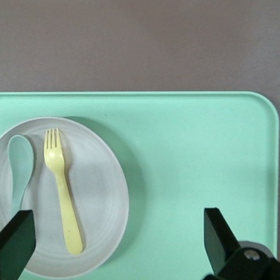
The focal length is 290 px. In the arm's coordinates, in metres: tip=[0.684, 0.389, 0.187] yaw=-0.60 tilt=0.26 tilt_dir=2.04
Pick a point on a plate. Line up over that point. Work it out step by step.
Plate: at (100, 190)
Where the gripper would land: (163, 160)
Offset right in the image ≈ -0.078 m
Offset up in the image ≈ -0.039 m
Image right, in the arm's axes = (cos(yaw), sin(yaw)) = (cos(-0.60), sin(-0.60)) = (0.825, -0.565)
Image up, in the arm's axes = (-sin(yaw), cos(yaw)) = (0.565, 0.825)
Move = offset right × image right + offset up × image up = -0.078 × (0.825, -0.565) + (-0.039) × (0.565, 0.825) = (-0.086, 0.012) m
New position = tip + move = (0.684, 0.389) + (-0.086, 0.012) = (0.598, 0.401) m
Distance to move = √((-0.086)² + 0.012²) = 0.087 m
Lined up before the move (within 0.02 m)? 0.087 ≥ 0.02, so no
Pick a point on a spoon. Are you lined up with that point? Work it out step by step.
Spoon: at (19, 171)
Where the gripper would land: (163, 160)
Offset right in the image ≈ -0.189 m
Offset up in the image ≈ -0.020 m
Image right, in the arm's axes = (cos(yaw), sin(yaw)) = (cos(-0.60), sin(-0.60)) = (0.825, -0.565)
Image up, in the arm's axes = (-sin(yaw), cos(yaw)) = (0.565, 0.825)
Move = offset right × image right + offset up × image up = -0.189 × (0.825, -0.565) + (-0.020) × (0.565, 0.825) = (-0.167, 0.090) m
New position = tip + move = (0.684, 0.389) + (-0.167, 0.090) = (0.517, 0.479) m
Distance to move = √((-0.167)² + 0.090²) = 0.190 m
Lined up (within 0.02 m)? 0.190 ≥ 0.02, so no
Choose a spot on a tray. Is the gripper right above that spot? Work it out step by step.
Tray: at (196, 152)
Where the gripper would land: (163, 160)
Offset right in the image ≈ 0.039 m
Offset up in the image ≈ 0.010 m
Image right, in the arm's axes = (cos(yaw), sin(yaw)) = (cos(-0.60), sin(-0.60)) = (0.825, -0.565)
Image up, in the arm's axes = (-sin(yaw), cos(yaw)) = (0.565, 0.825)
Move = offset right × image right + offset up × image up = 0.039 × (0.825, -0.565) + 0.010 × (0.565, 0.825) = (0.038, -0.014) m
New position = tip + move = (0.684, 0.389) + (0.038, -0.014) = (0.722, 0.375) m
Distance to move = √(0.038² + (-0.014)²) = 0.040 m
Lined up (within 0.02 m)? 0.040 ≥ 0.02, so no
